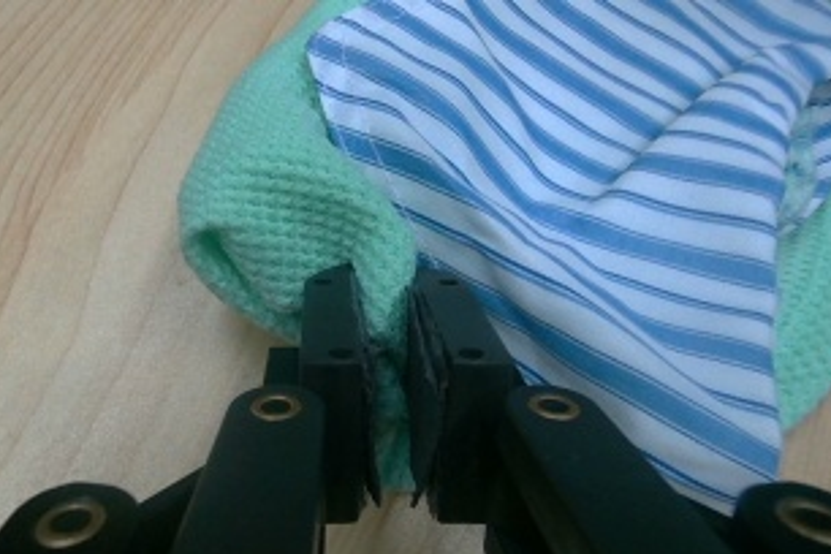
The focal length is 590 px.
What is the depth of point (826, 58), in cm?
13.6
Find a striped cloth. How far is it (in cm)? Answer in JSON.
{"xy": [601, 142], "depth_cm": 12.9}
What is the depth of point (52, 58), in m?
0.147
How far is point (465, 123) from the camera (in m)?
0.120
